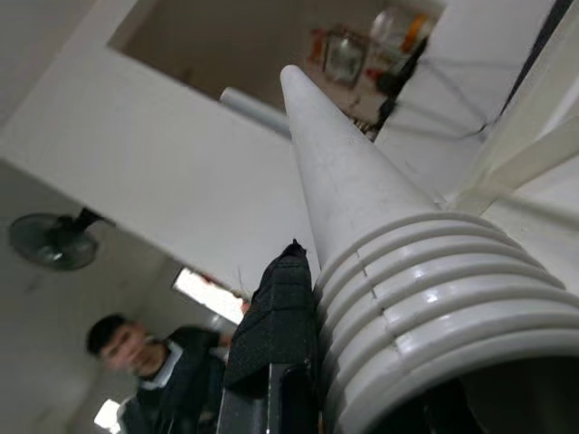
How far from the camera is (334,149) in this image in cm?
12.1

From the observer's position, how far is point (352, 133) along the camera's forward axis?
132 millimetres

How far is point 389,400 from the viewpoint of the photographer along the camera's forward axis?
6.3 centimetres

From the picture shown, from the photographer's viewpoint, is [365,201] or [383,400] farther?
[365,201]

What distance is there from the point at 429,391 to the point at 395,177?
53 mm

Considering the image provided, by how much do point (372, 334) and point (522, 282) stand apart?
0.03 meters

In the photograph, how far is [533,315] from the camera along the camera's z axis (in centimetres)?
6.2

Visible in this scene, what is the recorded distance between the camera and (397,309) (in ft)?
0.24

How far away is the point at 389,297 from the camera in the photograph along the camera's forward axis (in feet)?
0.24

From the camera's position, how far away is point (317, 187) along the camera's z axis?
113 mm

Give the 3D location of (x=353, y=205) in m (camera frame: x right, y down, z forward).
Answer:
(0.016, -0.002, 0.091)

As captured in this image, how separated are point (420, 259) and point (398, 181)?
2.9 cm

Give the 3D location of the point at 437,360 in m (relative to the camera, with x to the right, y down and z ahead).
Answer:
(0.025, 0.025, 0.062)

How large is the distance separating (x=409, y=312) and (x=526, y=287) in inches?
0.86

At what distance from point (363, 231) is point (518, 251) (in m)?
0.03

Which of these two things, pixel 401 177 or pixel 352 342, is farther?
pixel 401 177

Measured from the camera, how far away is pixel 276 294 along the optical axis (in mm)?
72

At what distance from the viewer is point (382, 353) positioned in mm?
69

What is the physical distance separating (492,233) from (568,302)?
0.061 ft

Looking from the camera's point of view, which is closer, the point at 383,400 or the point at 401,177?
the point at 383,400

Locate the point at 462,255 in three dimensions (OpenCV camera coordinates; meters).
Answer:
(0.036, 0.009, 0.076)
